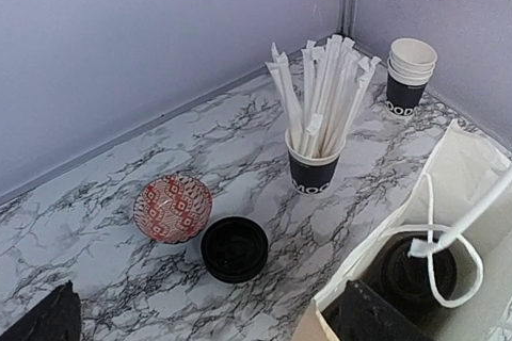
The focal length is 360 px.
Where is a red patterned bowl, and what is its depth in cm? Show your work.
Position in the image: (172, 210)
Edges: (138, 197), (207, 220)
Size in the image = sqrt((207 - 138)**2 + (220 - 197)**2) = 73 px
Real size ~ 11.1 cm
Depth = focal length * real size / size in the image = 360 * 11.1 / 73 = 54.7 cm
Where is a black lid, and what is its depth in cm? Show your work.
Position in the image: (236, 242)
Edges: (202, 249), (267, 249)
Size in the image = 267 - 202 = 65 px
Real size ~ 8.7 cm
Depth = focal length * real size / size in the image = 360 * 8.7 / 65 = 48.2 cm
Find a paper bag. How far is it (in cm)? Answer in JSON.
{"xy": [463, 165], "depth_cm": 27.6}
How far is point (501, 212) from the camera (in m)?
0.257
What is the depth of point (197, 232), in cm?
48.6
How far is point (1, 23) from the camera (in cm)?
50.0
